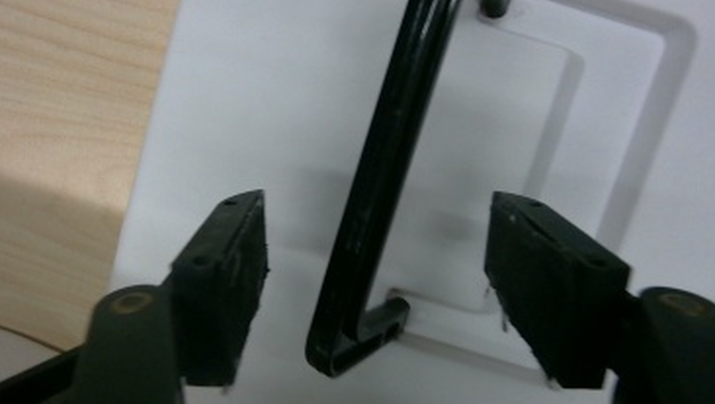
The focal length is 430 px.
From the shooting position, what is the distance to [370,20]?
0.402 ft

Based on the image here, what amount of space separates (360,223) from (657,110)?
0.323 feet

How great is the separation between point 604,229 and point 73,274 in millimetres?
182

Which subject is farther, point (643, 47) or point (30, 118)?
point (30, 118)

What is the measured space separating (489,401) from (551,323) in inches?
2.62

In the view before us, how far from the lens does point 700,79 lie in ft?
0.397

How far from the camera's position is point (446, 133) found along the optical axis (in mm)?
125

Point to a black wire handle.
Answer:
(383,164)

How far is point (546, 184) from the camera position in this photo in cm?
12.8

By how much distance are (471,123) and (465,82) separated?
0.039ft

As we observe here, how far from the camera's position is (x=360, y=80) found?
0.124 meters

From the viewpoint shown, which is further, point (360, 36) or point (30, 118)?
point (30, 118)

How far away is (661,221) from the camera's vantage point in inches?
4.91

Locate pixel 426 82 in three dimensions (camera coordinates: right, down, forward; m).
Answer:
(0.013, -0.023, 0.083)

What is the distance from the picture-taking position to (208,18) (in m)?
0.123

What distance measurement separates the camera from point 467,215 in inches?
4.99

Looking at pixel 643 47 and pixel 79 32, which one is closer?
pixel 643 47

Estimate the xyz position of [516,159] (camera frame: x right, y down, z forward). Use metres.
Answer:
(0.047, -0.013, 0.126)
